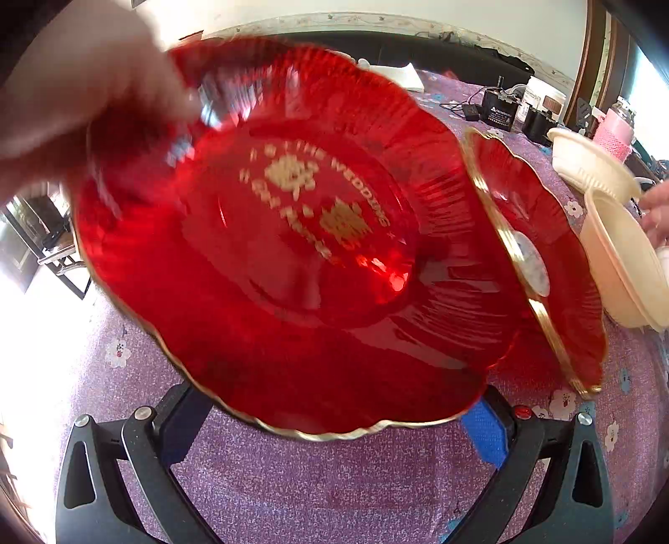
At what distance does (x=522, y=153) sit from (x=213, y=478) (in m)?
0.421

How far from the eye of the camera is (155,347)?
0.357 feet

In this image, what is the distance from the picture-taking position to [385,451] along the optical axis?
0.293ft

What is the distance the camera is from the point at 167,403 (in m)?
0.068

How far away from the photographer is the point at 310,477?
8.3 centimetres

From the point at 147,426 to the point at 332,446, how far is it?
7.2 cm

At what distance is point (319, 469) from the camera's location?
3.37 inches

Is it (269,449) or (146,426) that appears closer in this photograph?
(146,426)

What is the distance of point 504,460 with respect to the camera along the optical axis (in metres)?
0.044

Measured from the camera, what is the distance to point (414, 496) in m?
0.076

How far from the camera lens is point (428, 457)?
0.086 metres

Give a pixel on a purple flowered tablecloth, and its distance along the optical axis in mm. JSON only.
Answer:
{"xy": [317, 493], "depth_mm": 79}

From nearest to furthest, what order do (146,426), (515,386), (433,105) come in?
(146,426) < (515,386) < (433,105)

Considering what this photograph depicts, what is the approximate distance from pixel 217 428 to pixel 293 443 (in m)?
0.035

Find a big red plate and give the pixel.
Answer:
[292, 251]

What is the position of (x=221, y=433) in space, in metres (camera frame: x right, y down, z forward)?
(-0.049, 0.067, 0.092)

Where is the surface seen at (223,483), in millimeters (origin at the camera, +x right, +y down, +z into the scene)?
(-48, 87, 78)
